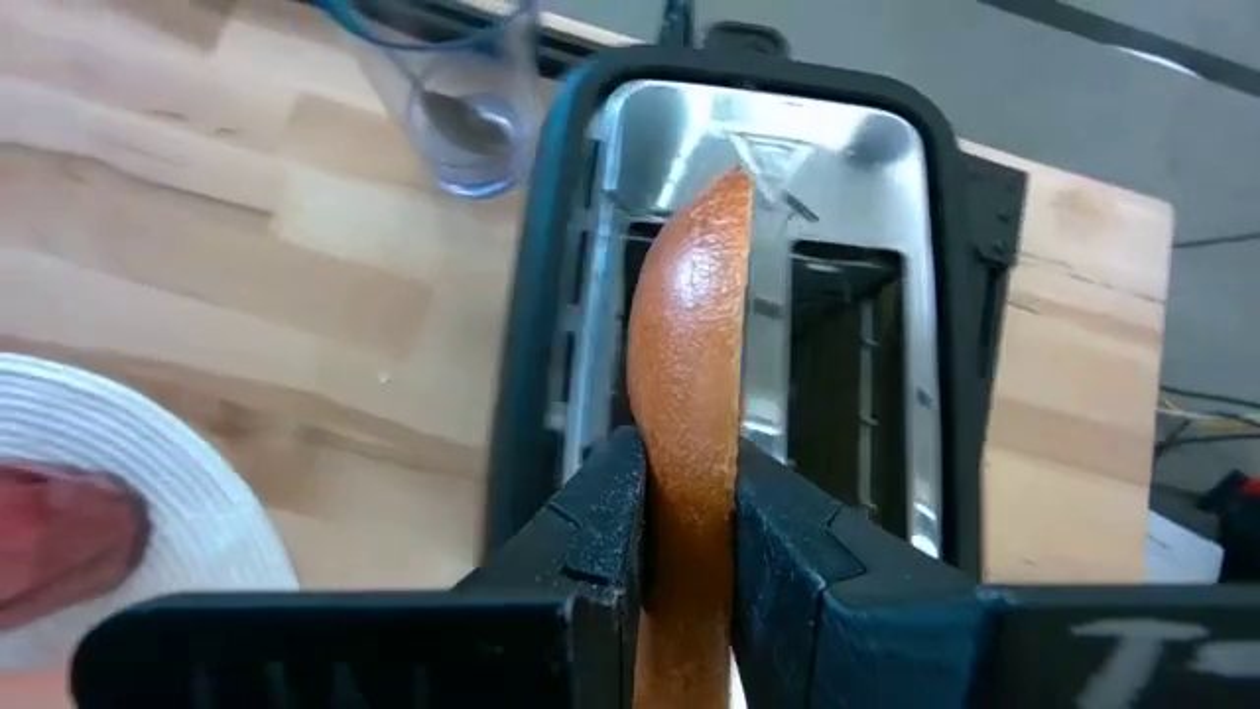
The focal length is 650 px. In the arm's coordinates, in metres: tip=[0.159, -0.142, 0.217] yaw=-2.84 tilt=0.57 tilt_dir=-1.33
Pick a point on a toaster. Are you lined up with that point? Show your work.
Toaster: pixel (571, 257)
Spot straight below the gripper: (689, 467)
Offset right in the image ≈ -0.023 m
Offset up in the image ≈ 0.057 m
Image right, in the arm's axes = (cos(yaw), sin(yaw)) = (cos(-2.84), sin(-2.84)) = (-0.955, -0.297)
Image up, in the arm's axes = (-sin(yaw), cos(yaw)) = (0.297, -0.955)
Move = offset right * image right + offset up * image up = -0.023 * (-0.955, -0.297) + 0.057 * (0.297, -0.955) = (0.039, -0.048) m
New position = tip + move = (0.159, -0.142) + (0.039, -0.048) = (0.198, -0.190) m
Distance to move = sqrt(0.039^2 + (-0.048)^2) = 0.062 m
Lined up (within 0.02 m)? 0.062 >= 0.02, so no
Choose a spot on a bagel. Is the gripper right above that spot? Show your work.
Bagel: pixel (699, 373)
Spot straight below the gripper: (689, 467)
Offset right in the image ≈ -0.001 m
Offset up in the image ≈ 0.013 m
Image right, in the arm's axes = (cos(yaw), sin(yaw)) = (cos(-2.84), sin(-2.84)) = (-0.955, -0.297)
Image up, in the arm's axes = (-sin(yaw), cos(yaw)) = (0.297, -0.955)
Move = offset right * image right + offset up * image up = -0.001 * (-0.955, -0.297) + 0.013 * (0.297, -0.955) = (0.005, -0.012) m
New position = tip + move = (0.159, -0.142) + (0.005, -0.012) = (0.164, -0.154) m
Distance to move = sqrt(0.005^2 + (-0.012)^2) = 0.013 m
Lined up (within 0.02 m)? 0.013 < 0.02, so yes
